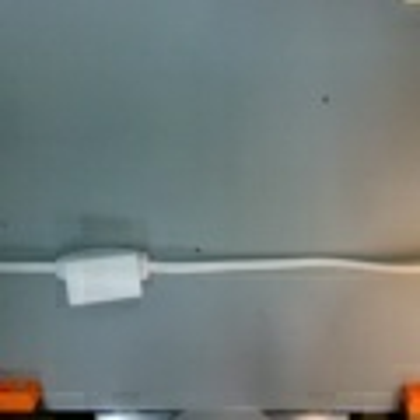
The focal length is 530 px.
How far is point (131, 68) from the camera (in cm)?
30.6
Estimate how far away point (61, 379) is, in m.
0.385
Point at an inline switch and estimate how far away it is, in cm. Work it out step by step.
Location: (103, 278)
Endpoints: (101, 250), (101, 302)
Size in the image = 302 - 250 = 52 px
True size ≈ 3.4 cm
Depth = focal length × true size / size in the image = 530 × 3.4 / 52 = 34.7 cm
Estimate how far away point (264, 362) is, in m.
0.377
